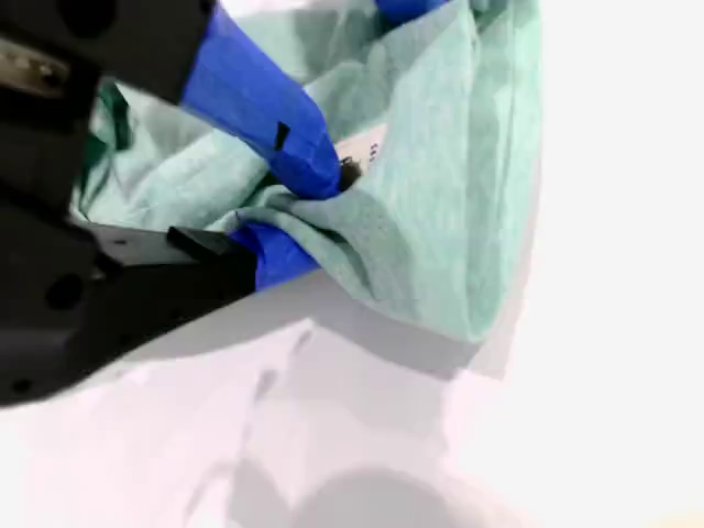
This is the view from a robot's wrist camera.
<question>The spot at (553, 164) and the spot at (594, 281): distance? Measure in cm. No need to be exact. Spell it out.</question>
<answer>four centimetres</answer>
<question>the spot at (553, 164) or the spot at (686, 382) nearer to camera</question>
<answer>the spot at (686, 382)</answer>
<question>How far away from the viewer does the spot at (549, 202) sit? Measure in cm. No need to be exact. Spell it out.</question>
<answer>thirteen centimetres</answer>
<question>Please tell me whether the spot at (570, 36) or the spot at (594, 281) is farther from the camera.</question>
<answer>the spot at (570, 36)</answer>
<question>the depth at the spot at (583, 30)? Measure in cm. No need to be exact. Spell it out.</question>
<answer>fourteen centimetres</answer>
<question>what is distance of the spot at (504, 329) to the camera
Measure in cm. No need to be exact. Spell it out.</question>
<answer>twelve centimetres</answer>
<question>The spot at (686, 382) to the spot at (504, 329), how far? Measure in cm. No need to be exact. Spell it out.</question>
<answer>four centimetres</answer>
